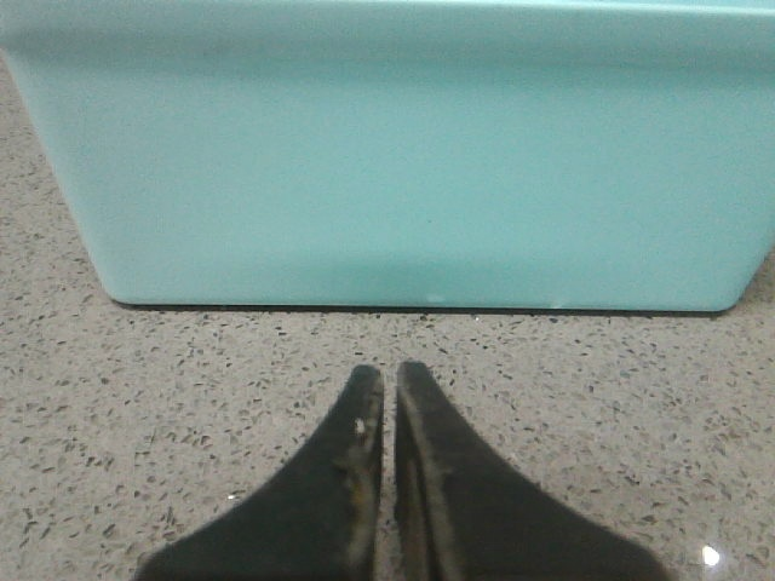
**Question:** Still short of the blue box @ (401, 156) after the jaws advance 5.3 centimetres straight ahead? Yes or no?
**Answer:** yes

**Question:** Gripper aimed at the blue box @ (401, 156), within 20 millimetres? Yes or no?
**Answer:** no

